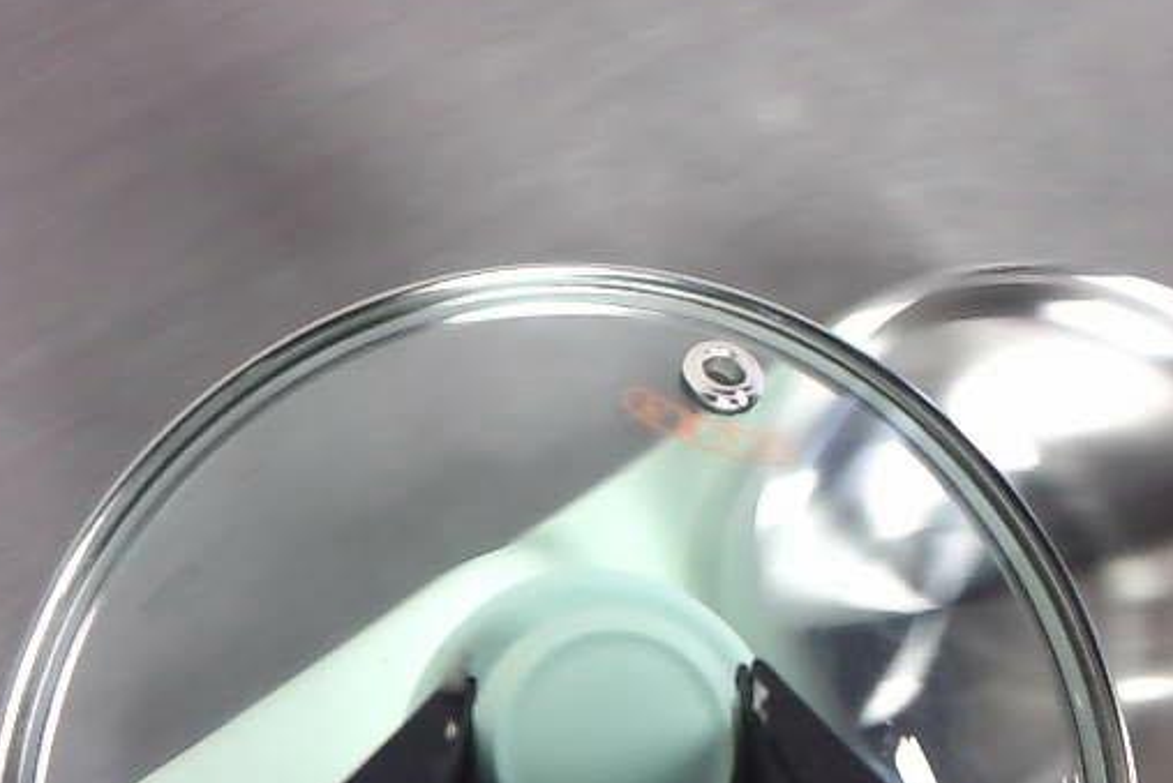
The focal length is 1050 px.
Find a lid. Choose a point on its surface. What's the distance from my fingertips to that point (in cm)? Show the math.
Where the fingertips would meet: pixel (617, 703), depth: about 12.3 cm
Lid: pixel (502, 530), depth: about 16.4 cm
Ahead = object depth - fingertip depth = 16.4 - 12.3 = 4.1 cm
Right of the fingertips: about -1.8 cm
Down from the fingertips: about -1.7 cm
Straight-line distance = sqrt(ahead^2 + right^2 + down^2) = sqrt(4.1^2 + (-1.8)^2 + (-1.7)^2) = 4.8 cm
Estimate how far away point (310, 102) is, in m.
0.425
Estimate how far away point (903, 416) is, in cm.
16.6
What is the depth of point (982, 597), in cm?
16.0
